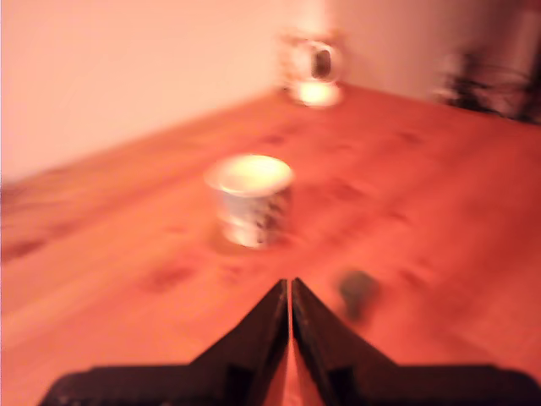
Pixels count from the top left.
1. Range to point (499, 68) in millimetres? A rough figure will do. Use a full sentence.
The camera sees point (499, 68) at a depth of 1587 mm.
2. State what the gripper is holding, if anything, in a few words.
Nothing; its jaws are empty.
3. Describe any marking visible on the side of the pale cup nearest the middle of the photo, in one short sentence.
It has blurry dark markings on its light-coloured side.
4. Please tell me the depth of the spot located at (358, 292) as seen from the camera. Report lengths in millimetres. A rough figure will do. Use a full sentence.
From where the picture was taken, the spot located at (358, 292) is about 323 mm away.
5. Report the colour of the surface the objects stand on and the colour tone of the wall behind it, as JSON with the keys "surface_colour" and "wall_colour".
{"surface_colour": "reddish-orange", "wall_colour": "pale pink"}
